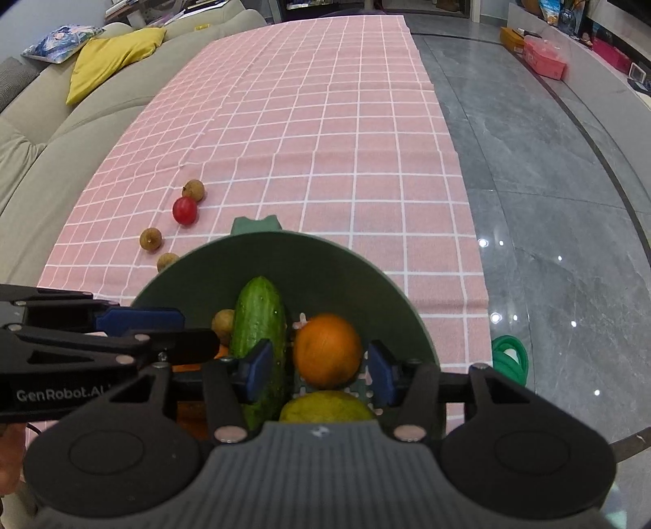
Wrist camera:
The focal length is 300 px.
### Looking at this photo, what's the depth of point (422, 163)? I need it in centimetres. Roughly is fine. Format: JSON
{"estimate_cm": 30}

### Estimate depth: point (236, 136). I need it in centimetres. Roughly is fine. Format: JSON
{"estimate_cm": 38}

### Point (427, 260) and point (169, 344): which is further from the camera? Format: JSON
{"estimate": "point (427, 260)"}

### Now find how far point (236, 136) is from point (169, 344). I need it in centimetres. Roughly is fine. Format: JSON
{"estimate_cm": 34}

